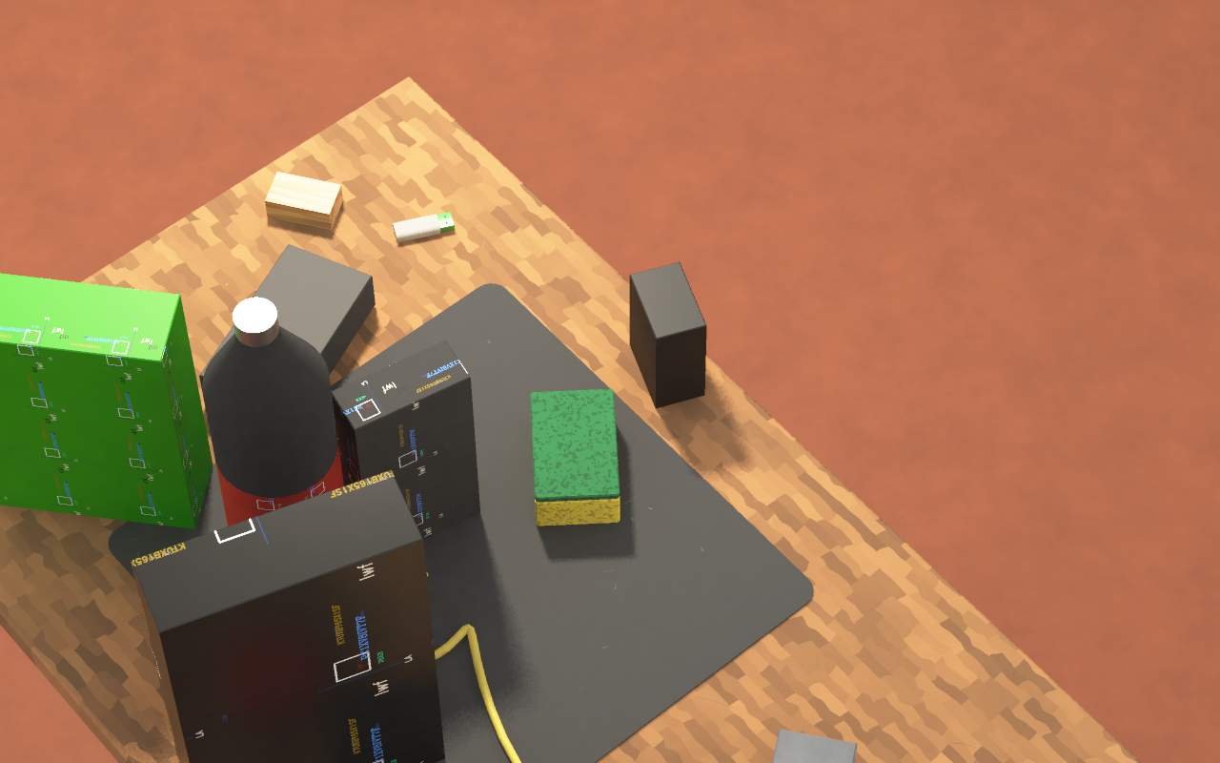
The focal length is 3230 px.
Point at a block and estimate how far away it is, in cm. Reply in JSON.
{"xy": [304, 200], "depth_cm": 259.7}
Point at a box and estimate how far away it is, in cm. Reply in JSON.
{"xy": [298, 634], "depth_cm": 211.3}
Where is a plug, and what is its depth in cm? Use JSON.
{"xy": [423, 227], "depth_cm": 259.5}
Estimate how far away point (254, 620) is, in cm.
207.8
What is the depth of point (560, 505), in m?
2.41
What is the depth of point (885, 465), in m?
3.25
